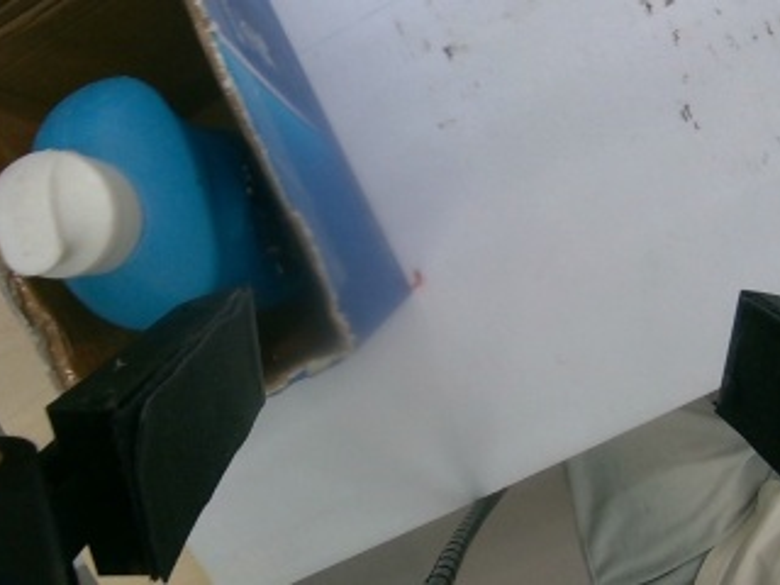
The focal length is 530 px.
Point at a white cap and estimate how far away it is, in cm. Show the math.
Location: (64, 208)
Edge pixels: (64, 152), (64, 276)
Size in pixels = 276 - 152 = 124 px
Physical size ≈ 3.1 cm
Distance = focal length * physical size / size in pixels = 530 * 3.1 / 124 = 13.2 cm
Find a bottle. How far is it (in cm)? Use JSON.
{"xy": [125, 210], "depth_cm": 14.0}
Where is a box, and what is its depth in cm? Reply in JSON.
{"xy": [18, 52], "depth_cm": 18.7}
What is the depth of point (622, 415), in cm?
33.4
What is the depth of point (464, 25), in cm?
30.9
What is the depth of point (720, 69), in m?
0.308
